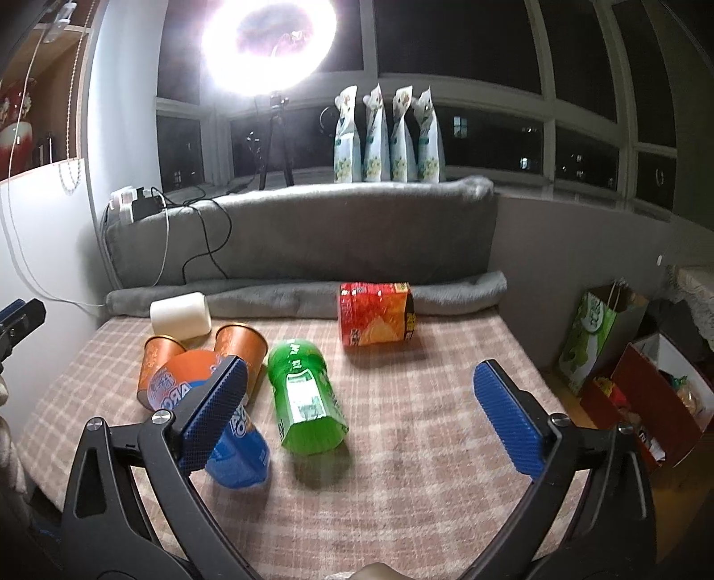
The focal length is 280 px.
Q1. Estimate the camera's range to the spot at (301,253).
A1. Approximately 45.0 cm

Q2. Taking 40 cm as the threshold, is the cover near (424,469) beyond it from the camera?
A2. No

Q3. Looking at this photo, what's the depth of the spot at (551,252)?
A3. Approximately 43.9 cm

Q4. The green can near (306,402) — depth?
A4. Approximately 21.3 cm

Q5. the depth at the red snack canister near (377,312)?
A5. Approximately 33.1 cm

Q6. Does the camera see the spot at (464,319) at a greater distance than the spot at (344,502)?
A6. Yes

Q7. How much extra depth does the spot at (265,268) have over the spot at (211,430)?
A7. Approximately 39.0 cm

Q8. How much distance separates the camera from the grey bolster near (290,237)?
A8. Approximately 43.8 cm

